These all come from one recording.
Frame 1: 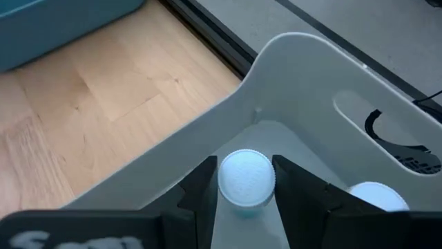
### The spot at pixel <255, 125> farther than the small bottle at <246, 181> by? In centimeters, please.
8.1 centimetres

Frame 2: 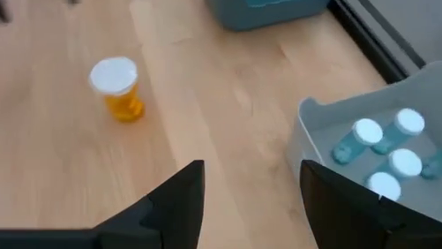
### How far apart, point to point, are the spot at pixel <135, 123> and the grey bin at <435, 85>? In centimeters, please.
34.1 centimetres

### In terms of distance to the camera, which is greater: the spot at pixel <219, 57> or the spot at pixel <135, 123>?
the spot at pixel <219, 57>

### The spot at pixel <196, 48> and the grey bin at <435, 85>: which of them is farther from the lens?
the spot at pixel <196, 48>

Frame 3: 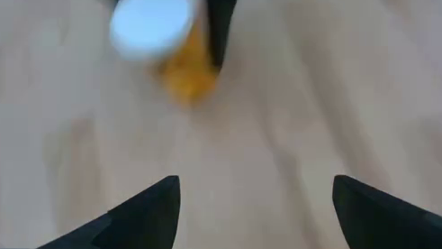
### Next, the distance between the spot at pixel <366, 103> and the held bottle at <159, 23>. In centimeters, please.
17.1 centimetres

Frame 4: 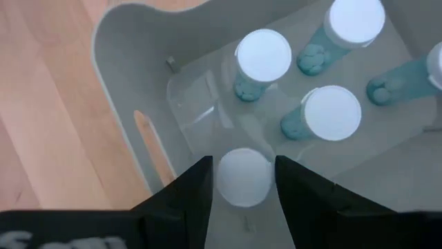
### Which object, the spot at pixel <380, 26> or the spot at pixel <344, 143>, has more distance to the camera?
the spot at pixel <344, 143>

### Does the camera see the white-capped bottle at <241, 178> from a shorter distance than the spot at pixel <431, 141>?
yes

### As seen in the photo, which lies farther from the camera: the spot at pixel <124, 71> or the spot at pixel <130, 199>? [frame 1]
the spot at pixel <124, 71>

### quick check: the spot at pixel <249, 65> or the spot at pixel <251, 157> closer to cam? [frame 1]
the spot at pixel <251, 157>

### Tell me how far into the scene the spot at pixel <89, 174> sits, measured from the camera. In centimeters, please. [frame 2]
29.8 centimetres

